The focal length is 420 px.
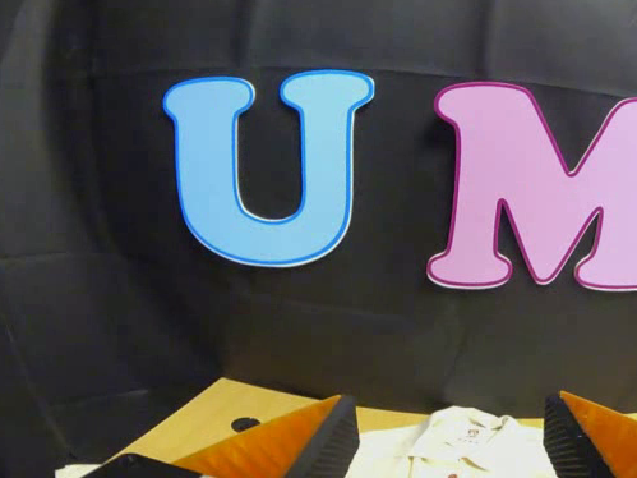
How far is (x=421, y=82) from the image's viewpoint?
1.586 feet

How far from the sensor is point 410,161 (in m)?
0.520

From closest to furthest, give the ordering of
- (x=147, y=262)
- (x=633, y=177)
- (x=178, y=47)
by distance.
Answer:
(x=633, y=177) → (x=178, y=47) → (x=147, y=262)

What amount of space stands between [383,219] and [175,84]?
41.7cm

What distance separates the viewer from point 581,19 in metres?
0.385

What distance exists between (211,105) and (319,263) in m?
0.318

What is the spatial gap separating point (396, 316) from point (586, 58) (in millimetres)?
507

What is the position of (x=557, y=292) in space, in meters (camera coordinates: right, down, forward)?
(0.332, 0.092, 0.502)

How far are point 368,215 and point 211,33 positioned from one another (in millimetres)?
412

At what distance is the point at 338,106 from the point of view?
1.725 feet

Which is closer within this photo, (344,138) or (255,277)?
(344,138)

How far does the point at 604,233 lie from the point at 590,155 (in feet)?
0.407

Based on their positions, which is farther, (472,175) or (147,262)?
(147,262)

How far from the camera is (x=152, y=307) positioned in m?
0.807

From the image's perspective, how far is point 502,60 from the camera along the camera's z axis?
0.437 m

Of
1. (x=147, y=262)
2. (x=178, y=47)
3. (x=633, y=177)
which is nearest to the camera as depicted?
(x=633, y=177)

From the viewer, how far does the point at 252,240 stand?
62.9 cm

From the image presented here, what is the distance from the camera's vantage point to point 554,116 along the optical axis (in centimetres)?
43.0

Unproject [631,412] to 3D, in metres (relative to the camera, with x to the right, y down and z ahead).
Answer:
(0.524, 0.382, 0.515)

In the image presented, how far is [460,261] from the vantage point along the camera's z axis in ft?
1.742

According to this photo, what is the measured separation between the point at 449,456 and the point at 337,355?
0.265 metres

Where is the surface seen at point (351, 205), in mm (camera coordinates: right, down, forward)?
(45, -53, 565)

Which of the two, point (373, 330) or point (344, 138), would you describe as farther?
point (373, 330)
